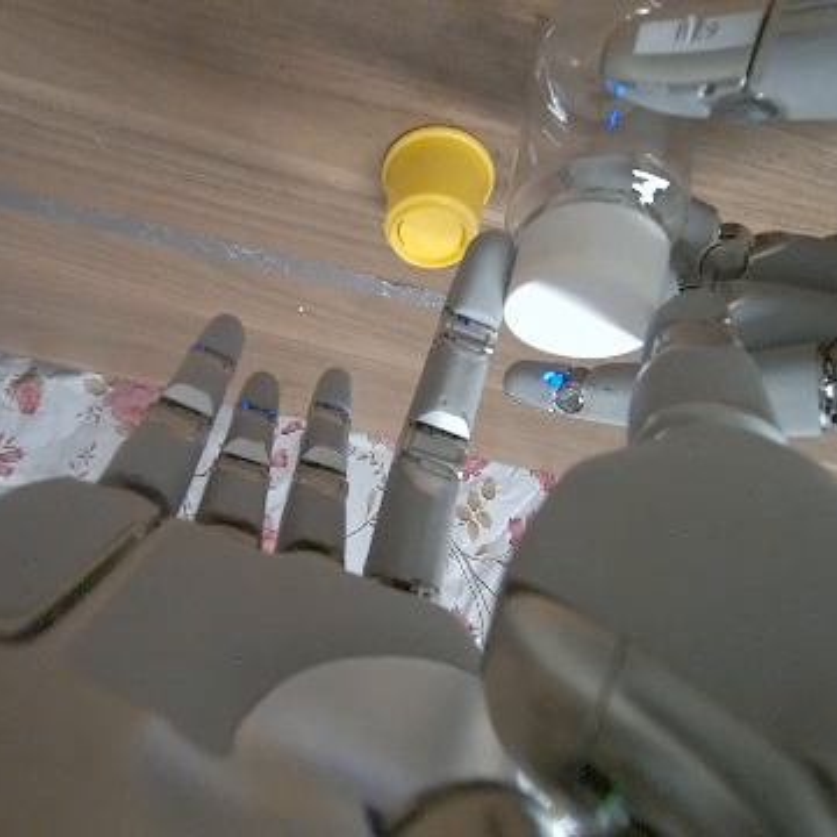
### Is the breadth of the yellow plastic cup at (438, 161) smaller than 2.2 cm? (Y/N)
N

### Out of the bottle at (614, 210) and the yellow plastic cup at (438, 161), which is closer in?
bottle

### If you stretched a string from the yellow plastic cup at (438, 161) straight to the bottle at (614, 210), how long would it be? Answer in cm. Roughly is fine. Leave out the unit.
11

